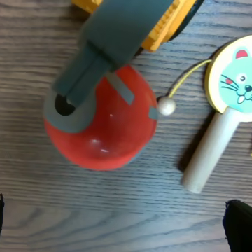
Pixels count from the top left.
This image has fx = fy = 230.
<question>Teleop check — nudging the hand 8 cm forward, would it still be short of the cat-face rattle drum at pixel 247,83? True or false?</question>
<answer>false</answer>
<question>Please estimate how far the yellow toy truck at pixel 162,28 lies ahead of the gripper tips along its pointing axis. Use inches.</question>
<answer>1.1 in</answer>
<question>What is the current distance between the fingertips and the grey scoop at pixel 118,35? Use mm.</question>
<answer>69 mm</answer>
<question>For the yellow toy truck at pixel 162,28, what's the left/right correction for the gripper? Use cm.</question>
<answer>right: 2.0 cm</answer>
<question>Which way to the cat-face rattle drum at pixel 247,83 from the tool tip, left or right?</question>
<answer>right</answer>
